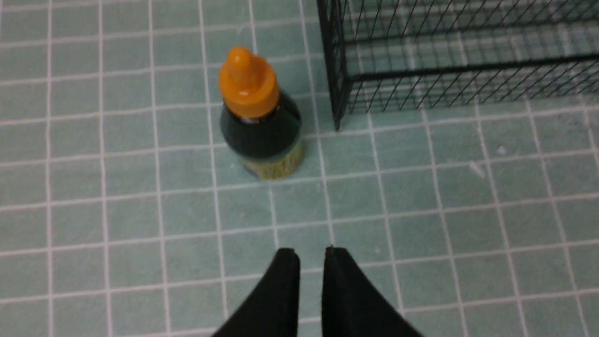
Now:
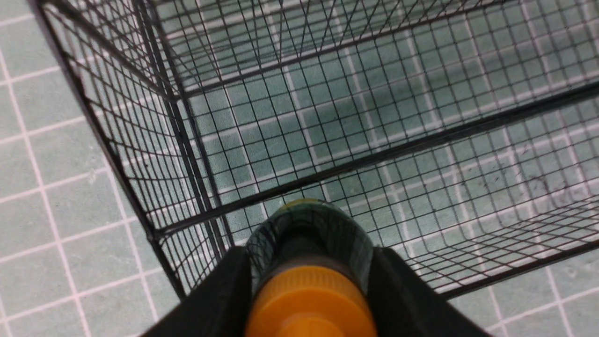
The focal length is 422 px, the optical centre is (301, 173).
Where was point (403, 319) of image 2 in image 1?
on the gripper
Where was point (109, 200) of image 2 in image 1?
[249, 39]
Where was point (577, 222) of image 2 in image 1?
out of view
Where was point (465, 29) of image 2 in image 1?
out of view
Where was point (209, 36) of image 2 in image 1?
out of view
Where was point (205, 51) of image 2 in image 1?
out of view
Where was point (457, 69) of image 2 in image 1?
out of view
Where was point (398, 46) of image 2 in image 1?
out of view
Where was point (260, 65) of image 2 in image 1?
out of view
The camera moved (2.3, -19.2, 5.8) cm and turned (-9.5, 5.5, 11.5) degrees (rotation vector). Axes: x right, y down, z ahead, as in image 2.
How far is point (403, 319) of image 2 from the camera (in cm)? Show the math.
In image 1: it moves with the camera, so can't triangulate
Estimated depth ≈ 8.6 cm
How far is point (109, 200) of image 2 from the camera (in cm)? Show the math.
In image 1: (249, 39)
Lens distortion: small
Without the rotation = (249, 39) rotated by (9.5, -5.5, -11.5) degrees = (167, -27)
Parallax in y = -27 - 200 = -227 px
Pixels from centre = -27 - 173 = -200 px
Depth = (focal length × move down - pixels from centre × move ahead) / parallax = (422 × (-19.2) - (-200) × 5.8) / (-227) = (-8102.4 - (-1160)) / (-227) = -6942.4 / (-227) = 30.6 cm
